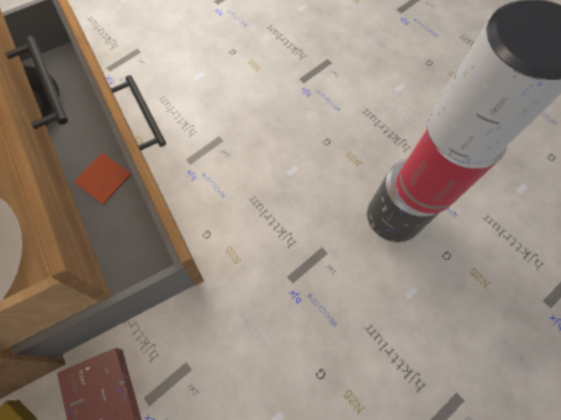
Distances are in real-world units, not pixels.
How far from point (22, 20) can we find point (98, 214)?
12.88 inches

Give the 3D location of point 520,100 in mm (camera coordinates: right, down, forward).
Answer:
(158, -73, 302)

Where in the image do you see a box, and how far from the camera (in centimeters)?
[98, 398], 49.5 centimeters

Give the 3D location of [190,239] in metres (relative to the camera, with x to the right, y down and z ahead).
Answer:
(-0.123, 0.040, 0.596)

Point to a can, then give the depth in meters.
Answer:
[509,78], 0.290 meters

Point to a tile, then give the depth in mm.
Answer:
(102, 177), 609 mm

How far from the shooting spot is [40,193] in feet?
1.151

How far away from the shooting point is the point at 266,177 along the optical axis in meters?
0.634

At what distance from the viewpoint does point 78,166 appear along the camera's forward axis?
0.617 meters

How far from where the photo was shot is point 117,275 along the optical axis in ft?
1.853

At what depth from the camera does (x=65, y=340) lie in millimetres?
489

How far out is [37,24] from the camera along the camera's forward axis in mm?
639

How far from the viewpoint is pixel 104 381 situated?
50.2 cm

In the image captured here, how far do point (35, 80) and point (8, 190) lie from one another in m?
0.274

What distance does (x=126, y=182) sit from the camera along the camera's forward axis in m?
0.611

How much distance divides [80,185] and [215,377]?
318 millimetres
